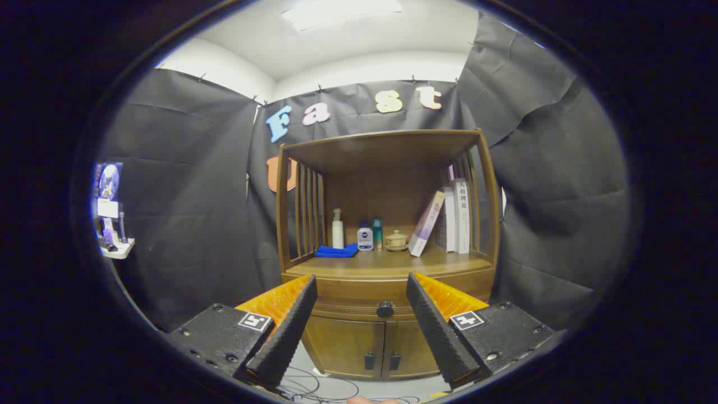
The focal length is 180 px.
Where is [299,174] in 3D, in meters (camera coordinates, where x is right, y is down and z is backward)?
(-0.216, -0.116, -0.574)

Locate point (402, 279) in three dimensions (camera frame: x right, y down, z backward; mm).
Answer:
(87, 193, -370)

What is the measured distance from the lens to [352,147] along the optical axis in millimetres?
501

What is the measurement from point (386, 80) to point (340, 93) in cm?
44.1

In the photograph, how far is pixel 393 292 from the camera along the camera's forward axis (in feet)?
1.19

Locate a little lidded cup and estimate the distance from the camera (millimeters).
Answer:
(396, 240), 645 millimeters

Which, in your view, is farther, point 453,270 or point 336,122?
point 336,122

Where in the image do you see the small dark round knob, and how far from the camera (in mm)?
[385,309], 323 mm

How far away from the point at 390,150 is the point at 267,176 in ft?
3.28

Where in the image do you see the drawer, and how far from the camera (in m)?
(359, 296), 0.375 m

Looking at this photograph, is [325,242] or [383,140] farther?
[325,242]

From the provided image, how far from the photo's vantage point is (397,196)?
2.432 feet

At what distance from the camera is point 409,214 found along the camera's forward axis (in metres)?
0.73

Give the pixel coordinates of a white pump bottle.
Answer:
[337,228]

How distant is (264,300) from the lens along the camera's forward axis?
87mm

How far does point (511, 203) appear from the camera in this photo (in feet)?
2.59

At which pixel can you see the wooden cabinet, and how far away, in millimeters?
(387, 269), 440 millimeters

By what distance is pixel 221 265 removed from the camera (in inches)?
31.82

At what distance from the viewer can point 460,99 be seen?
102.9cm

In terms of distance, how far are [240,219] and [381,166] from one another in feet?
3.31

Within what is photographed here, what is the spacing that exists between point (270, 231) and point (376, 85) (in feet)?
5.18

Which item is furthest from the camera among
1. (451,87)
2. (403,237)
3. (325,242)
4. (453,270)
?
(451,87)

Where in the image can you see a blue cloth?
(336, 251)
